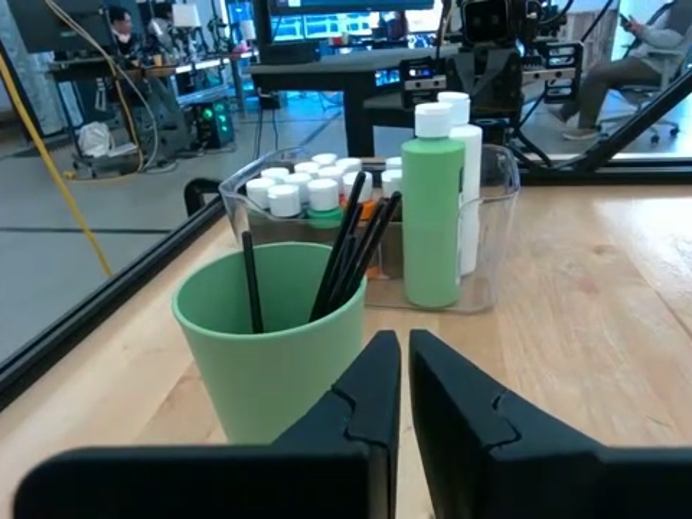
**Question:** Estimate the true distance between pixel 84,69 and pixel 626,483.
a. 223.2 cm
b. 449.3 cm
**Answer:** b

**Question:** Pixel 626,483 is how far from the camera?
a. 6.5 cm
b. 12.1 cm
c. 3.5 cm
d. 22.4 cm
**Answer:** c

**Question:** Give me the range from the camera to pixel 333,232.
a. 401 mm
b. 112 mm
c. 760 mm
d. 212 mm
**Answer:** a

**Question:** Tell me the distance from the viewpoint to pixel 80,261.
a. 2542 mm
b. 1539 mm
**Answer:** a

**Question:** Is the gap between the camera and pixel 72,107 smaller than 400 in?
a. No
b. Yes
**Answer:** b

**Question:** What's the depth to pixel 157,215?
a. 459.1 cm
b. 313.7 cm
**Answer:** b

